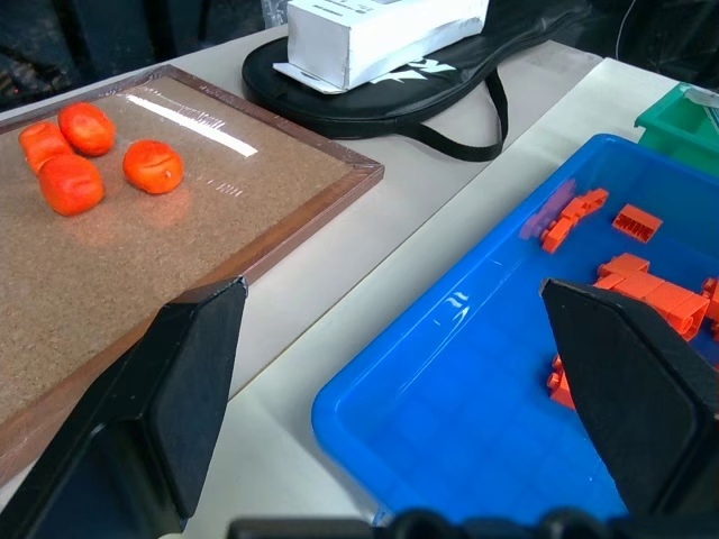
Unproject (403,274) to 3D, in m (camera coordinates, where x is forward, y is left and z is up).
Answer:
(0.305, -0.031, -0.002)

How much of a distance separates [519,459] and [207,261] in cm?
20.8

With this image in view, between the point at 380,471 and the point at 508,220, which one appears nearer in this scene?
the point at 380,471

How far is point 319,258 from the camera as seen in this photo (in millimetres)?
303

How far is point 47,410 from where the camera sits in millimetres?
202

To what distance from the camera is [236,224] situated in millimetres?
298

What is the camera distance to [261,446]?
0.720 ft

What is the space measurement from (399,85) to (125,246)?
11.77 inches

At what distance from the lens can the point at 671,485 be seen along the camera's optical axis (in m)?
0.065

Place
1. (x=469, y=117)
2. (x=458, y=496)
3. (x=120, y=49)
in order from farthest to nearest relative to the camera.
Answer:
(x=120, y=49) → (x=469, y=117) → (x=458, y=496)

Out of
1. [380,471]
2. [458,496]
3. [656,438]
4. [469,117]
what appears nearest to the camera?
[656,438]

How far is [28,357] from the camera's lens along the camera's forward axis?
217mm

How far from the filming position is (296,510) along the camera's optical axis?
0.202 meters

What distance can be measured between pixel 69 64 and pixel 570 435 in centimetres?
104.9

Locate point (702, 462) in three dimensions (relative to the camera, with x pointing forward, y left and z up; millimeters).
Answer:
(60, -47, -26)

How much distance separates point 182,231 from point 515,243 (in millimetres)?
213

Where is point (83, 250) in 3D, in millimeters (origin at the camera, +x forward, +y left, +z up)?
(267, 167, 13)

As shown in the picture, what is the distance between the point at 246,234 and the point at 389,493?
190mm

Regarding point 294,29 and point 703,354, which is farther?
point 294,29

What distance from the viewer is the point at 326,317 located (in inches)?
10.74

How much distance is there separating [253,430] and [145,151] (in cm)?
20.4

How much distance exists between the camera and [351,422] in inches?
7.96

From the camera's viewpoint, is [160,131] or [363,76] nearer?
[160,131]
